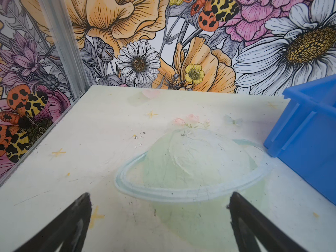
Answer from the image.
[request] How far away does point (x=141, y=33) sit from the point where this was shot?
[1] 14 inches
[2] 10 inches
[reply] 1
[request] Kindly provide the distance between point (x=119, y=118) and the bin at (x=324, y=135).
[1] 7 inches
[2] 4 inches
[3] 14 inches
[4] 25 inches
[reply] 3
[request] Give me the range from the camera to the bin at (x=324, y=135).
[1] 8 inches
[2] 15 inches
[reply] 1
